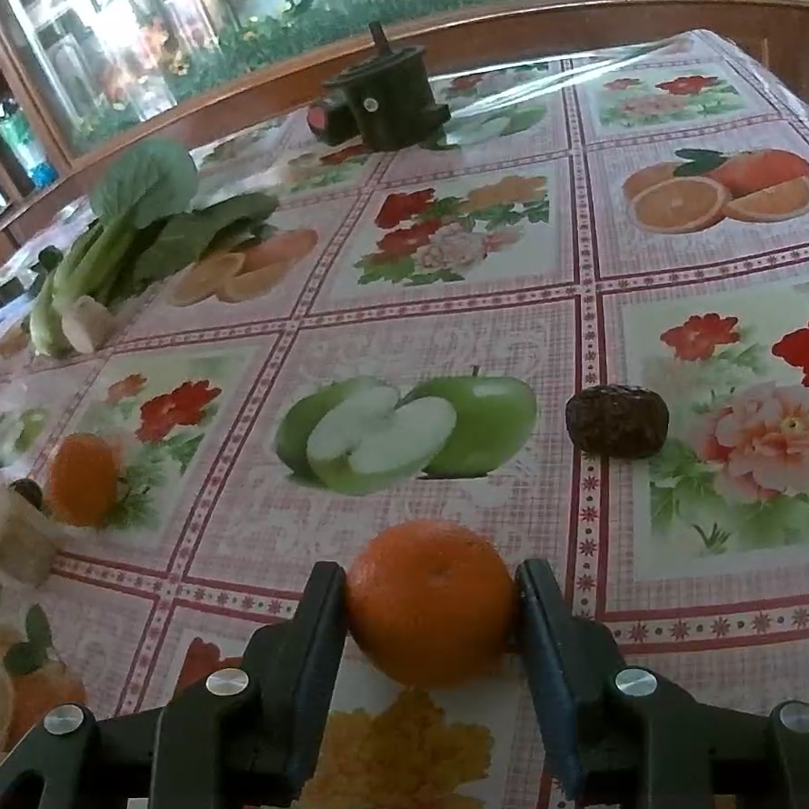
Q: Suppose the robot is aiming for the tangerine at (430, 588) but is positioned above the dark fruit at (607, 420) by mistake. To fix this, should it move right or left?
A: left
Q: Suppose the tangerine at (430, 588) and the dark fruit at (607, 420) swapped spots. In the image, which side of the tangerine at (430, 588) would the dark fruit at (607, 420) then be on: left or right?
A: left
